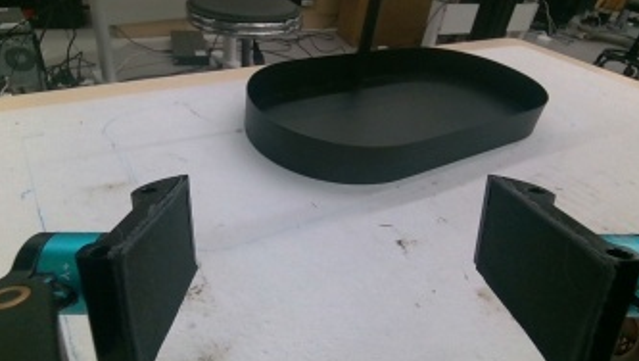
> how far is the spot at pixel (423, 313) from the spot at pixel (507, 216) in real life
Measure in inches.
approx 4.8 inches
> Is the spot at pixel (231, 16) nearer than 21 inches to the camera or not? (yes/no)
no
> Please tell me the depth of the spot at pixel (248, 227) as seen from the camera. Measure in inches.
Approximately 9.4 inches.
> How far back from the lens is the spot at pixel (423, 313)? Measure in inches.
Maybe 8.1 inches.
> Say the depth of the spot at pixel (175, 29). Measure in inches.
I'd estimate 88.8 inches.
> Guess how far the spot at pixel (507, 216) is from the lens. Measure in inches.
That's 3.8 inches.
